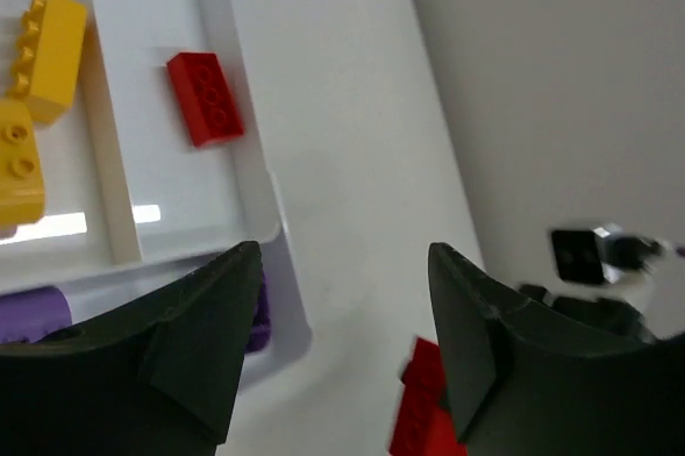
<question>is the clamped red brick at pixel [426, 446] farther than 2 inches from the gripper fingertips, measured straight-line? True or false?</question>
<answer>true</answer>
<question>To reach the clamped red brick at pixel [426, 446], which way would the white tray at pixel [211, 207] need to slide across the image, right or left?</question>
<answer>right</answer>
<question>If the robot picked up the clamped red brick at pixel [426, 446] and carried it over to the red lego at pixel [195, 73], would it move up or down in the image?</question>
<answer>up</answer>
<question>Seen from the camera, does the clamped red brick at pixel [426, 446] have to move closer or farther to get over to the red lego at pixel [195, 73]?</question>
<answer>farther</answer>
<question>Which horizontal side of the red lego at pixel [195, 73] does the robot's hand occupy in the photo?</question>
<answer>right</answer>
<question>If the gripper were moved 3 inches forward, would its fingertips pass beyond the white tray at pixel [211, 207]? True or false?</question>
<answer>false</answer>
<question>In the image, is the white tray at pixel [211, 207] up or down from the red lego at pixel [195, 73]?</question>
<answer>down</answer>
